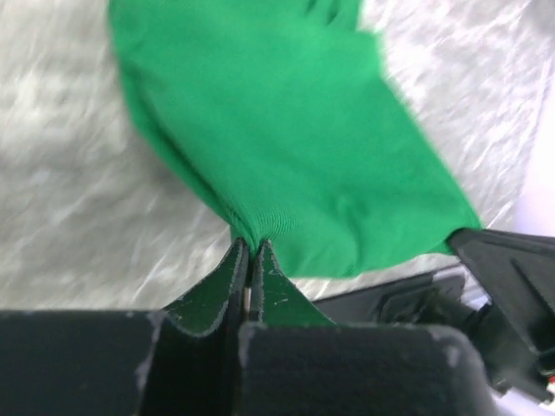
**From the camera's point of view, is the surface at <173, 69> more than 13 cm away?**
yes

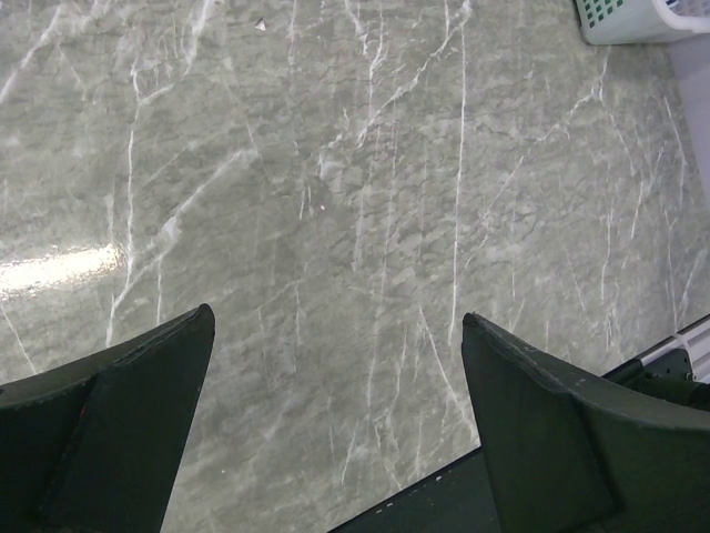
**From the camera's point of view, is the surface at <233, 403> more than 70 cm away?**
no

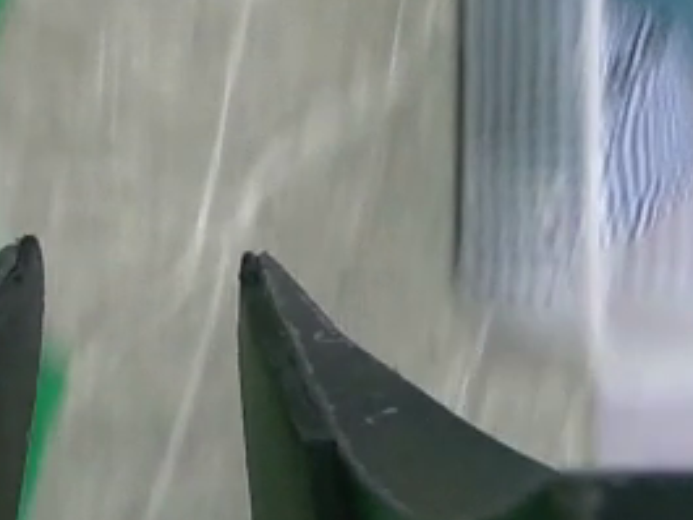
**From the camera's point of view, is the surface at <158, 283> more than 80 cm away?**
no

